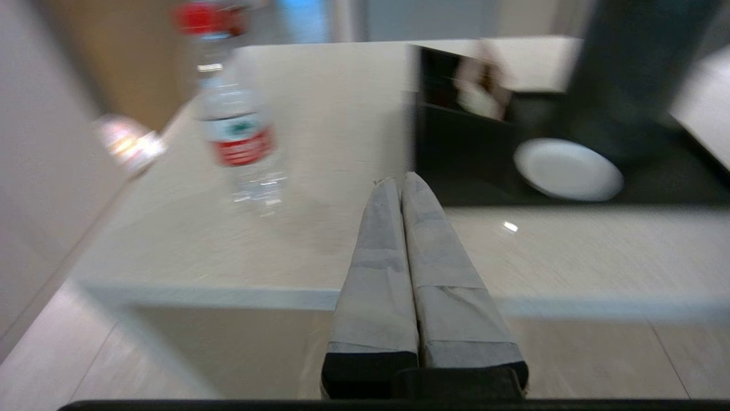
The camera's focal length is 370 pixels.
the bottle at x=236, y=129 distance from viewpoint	34.9 centimeters.
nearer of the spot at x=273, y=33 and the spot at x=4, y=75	The spot at x=4, y=75.
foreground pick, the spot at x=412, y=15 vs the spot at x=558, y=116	The spot at x=558, y=116.
